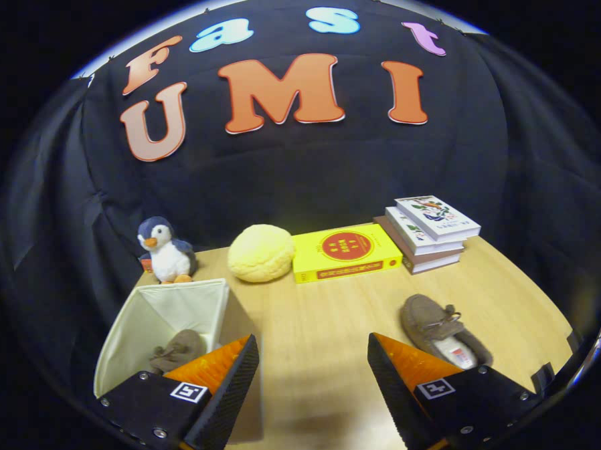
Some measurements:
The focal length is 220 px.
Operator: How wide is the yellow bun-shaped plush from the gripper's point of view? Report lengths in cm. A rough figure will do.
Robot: 15 centimeters
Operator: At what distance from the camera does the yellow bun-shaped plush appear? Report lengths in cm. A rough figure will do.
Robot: 46 centimeters
